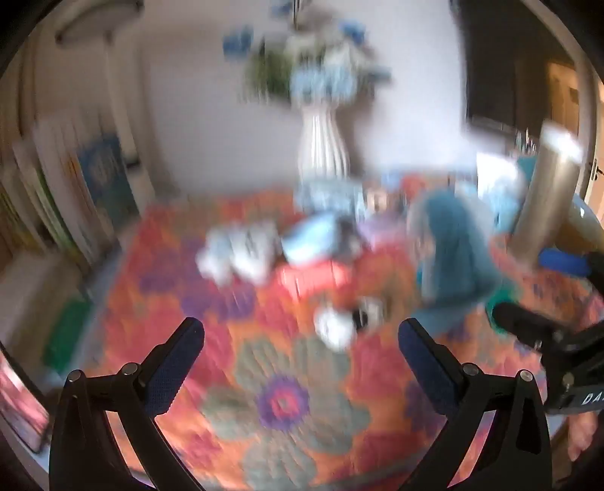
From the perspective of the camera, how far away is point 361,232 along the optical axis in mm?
271

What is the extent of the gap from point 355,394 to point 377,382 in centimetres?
2.0

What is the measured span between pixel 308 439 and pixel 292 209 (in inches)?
11.85

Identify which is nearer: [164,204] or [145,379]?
[145,379]

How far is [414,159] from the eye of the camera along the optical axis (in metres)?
0.49

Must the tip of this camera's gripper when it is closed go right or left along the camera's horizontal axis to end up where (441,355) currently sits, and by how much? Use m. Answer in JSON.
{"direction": "right", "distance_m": 0.054}

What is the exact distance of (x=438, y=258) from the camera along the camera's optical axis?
16.7cm

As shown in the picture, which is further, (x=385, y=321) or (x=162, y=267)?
(x=162, y=267)

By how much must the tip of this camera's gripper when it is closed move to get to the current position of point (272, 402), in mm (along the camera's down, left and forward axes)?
(78, 20, 16)

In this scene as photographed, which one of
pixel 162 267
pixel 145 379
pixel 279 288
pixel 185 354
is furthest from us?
pixel 162 267

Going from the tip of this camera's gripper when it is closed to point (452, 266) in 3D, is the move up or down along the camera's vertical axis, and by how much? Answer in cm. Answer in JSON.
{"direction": "up", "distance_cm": 2.3}

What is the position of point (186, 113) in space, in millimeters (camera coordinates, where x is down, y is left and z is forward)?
(-275, 223, 361)

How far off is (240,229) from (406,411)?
238 mm

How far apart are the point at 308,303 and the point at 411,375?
0.377 feet

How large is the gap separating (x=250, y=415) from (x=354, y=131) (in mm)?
509

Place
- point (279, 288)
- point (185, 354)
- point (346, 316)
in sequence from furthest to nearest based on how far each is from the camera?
point (279, 288) > point (346, 316) > point (185, 354)

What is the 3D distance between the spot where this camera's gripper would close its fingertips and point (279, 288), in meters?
0.10

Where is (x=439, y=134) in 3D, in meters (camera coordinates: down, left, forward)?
(-0.297, -0.355, 0.453)

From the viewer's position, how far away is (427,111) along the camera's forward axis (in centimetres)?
41.4

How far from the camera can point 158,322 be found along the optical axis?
0.680 ft

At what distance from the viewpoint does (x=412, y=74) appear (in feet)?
1.17

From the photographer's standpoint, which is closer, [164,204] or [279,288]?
[279,288]

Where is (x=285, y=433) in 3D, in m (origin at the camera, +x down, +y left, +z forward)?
(0.128, 0.009, 0.128)

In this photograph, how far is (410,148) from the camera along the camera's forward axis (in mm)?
475

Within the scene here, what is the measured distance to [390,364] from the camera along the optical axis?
16.0cm

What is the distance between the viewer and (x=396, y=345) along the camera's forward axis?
0.564ft

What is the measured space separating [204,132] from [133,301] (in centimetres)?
34.5
